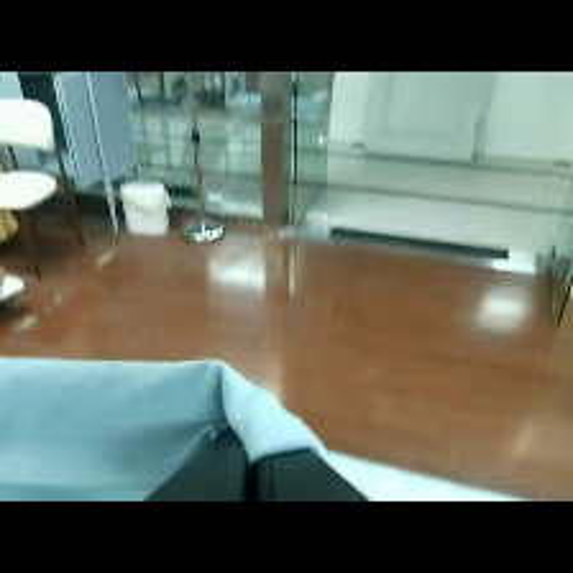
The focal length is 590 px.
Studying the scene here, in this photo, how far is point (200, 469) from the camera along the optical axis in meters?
0.146

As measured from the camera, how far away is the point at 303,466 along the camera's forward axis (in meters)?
0.149

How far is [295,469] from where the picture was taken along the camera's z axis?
0.148 m

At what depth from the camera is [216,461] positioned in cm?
15.1

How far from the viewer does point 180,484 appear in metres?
0.137

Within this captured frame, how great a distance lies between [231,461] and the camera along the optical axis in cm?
15.2
